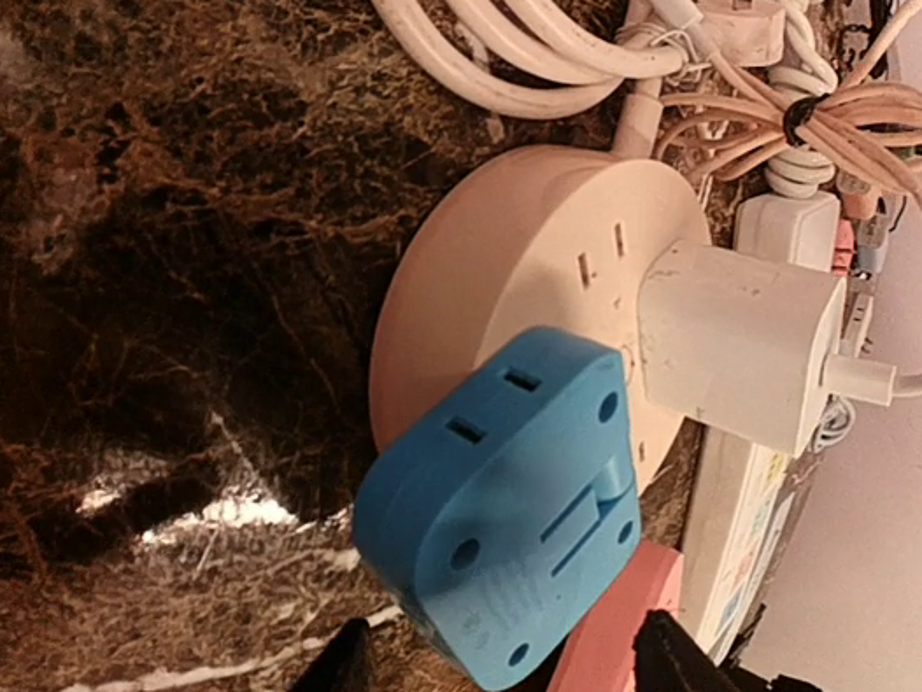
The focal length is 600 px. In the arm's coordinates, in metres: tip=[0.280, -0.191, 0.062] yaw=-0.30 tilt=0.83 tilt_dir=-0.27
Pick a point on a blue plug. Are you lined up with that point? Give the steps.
Blue plug: at (502, 505)
Going straight down, the gripper lands at: (489, 628)
Offset right in the picture ~ 0.003 m
Offset up in the picture ~ 0.026 m
Picture right, in the arm's axes = (cos(yaw), sin(yaw)) = (cos(-0.30), sin(-0.30)) = (0.955, -0.296)
Picture up, in the arm's axes = (-sin(yaw), cos(yaw)) = (0.296, 0.955)
Move = offset right * picture right + offset up * picture up = 0.003 * (0.955, -0.296) + 0.026 * (0.296, 0.955) = (0.011, 0.024) m
Goal = tip + move = (0.280, -0.191) + (0.011, 0.024) = (0.291, -0.167) m
Length of the move = sqrt(0.011**2 + 0.024**2) = 0.026 m
Lined up (within 0.02 m)? 0.026 >= 0.02, so no
